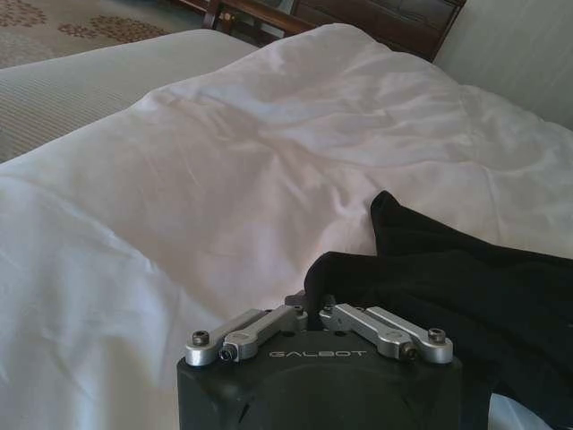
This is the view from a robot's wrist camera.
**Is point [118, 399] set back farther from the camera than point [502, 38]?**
no

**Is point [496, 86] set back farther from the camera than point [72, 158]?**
yes

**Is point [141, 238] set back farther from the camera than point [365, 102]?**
no

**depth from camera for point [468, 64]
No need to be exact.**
286 cm

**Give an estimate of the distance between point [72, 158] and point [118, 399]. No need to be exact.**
17 cm

